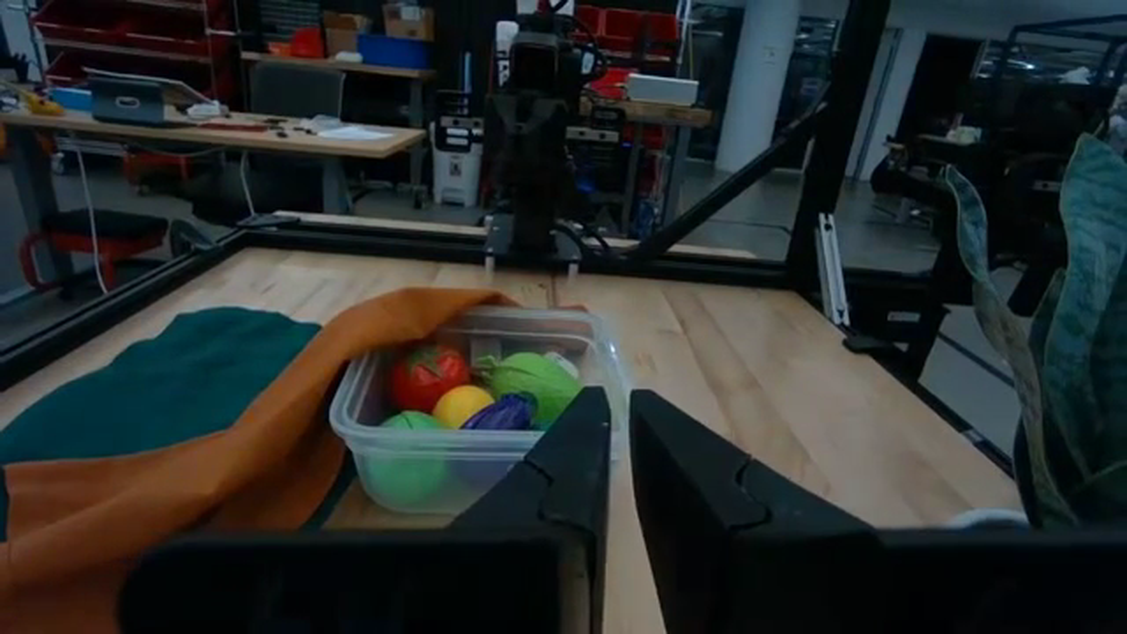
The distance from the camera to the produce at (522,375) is 390 millimeters.
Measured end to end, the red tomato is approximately 54 millimeters.
